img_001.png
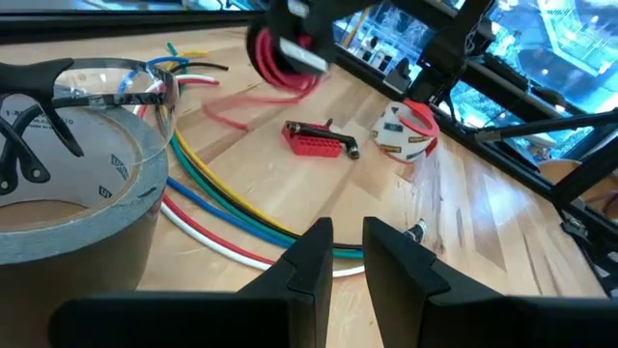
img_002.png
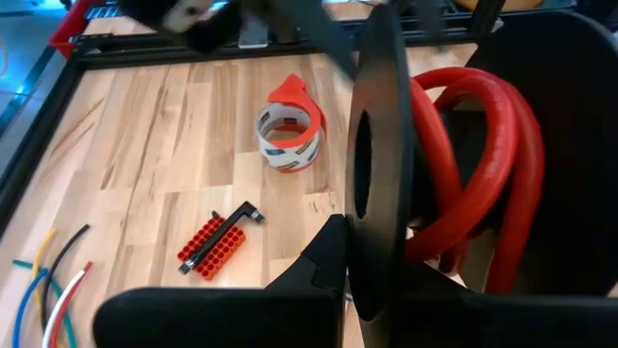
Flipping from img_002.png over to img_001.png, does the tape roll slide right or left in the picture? right
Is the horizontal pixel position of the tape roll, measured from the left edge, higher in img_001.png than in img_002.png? yes
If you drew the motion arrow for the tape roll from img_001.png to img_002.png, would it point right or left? left
